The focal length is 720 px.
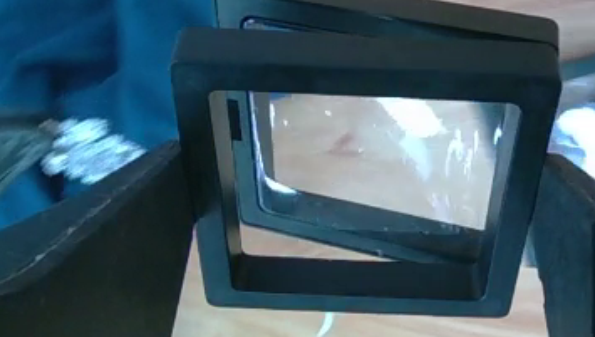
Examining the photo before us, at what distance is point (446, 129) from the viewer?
138mm

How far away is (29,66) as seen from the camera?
1.409ft

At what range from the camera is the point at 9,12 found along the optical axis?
44.6cm

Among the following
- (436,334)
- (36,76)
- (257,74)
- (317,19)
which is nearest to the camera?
(257,74)

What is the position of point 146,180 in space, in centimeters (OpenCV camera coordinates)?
(-2.5, 0.2, 12.6)

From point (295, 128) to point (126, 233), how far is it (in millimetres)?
39

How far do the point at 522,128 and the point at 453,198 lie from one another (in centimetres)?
2.9

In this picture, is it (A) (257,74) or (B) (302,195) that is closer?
(A) (257,74)

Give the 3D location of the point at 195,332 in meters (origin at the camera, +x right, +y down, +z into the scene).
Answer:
(-0.066, 0.108, 0.512)

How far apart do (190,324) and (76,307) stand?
423 millimetres

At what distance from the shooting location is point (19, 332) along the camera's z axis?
8.7cm

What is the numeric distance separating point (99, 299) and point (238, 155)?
0.045m

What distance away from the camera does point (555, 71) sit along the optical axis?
119mm

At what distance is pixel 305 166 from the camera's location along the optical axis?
15.0 cm

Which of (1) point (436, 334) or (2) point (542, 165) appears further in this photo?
(1) point (436, 334)

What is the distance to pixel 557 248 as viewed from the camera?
12.0 centimetres

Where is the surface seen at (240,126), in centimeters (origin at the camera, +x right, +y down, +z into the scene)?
(-1.0, -0.8, 13.9)

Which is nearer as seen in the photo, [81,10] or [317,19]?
[317,19]

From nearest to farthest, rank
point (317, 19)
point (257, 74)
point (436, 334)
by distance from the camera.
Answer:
point (257, 74) < point (317, 19) < point (436, 334)

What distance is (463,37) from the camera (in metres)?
0.137

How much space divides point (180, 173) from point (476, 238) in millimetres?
66

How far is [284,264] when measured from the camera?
166 mm

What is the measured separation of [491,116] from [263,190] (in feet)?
0.167
